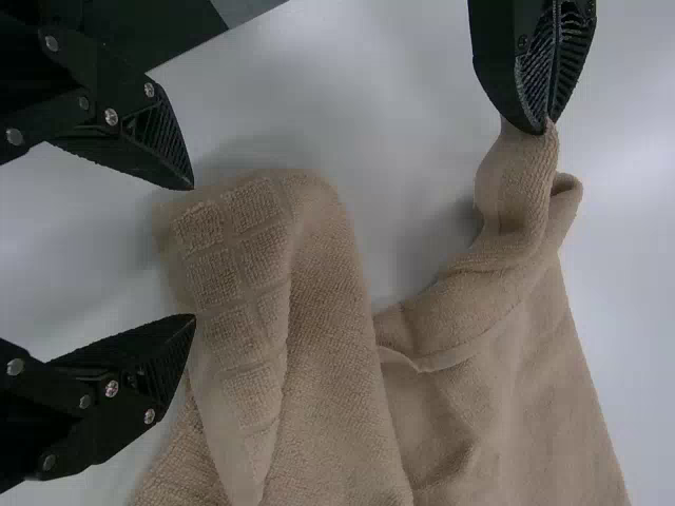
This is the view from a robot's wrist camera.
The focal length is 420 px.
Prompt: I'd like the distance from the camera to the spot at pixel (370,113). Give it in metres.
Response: 0.288 m or so.

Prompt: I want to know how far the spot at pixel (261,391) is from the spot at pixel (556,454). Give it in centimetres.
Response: My estimate is 25.8 cm.

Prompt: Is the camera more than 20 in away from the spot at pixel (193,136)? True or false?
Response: false

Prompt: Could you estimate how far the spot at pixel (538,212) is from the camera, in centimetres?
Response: 23.4 cm, roughly.

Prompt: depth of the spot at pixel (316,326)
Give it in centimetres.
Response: Approximately 23.0 cm.

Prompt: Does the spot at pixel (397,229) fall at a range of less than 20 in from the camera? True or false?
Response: true

